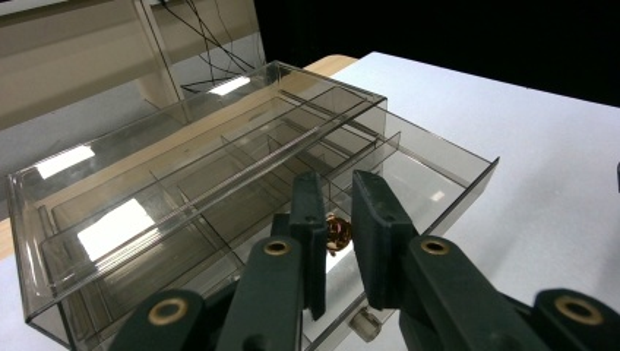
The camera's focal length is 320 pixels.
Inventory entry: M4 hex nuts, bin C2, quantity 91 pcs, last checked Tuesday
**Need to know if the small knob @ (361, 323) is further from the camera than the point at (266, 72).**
No.

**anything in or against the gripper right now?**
There's a small shiny copper-brown object between the fingertips, but it's not clear if they're gripping it.

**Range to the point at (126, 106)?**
It's roughly 199.3 cm from the lens.

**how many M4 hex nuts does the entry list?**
The entry lists 91 pcs of M4 hex nuts.

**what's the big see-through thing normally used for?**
storing and sorting small items

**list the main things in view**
clear box with open drawer, metallic knob, small shiny brown object, black gripper, white tabletop, dark cables

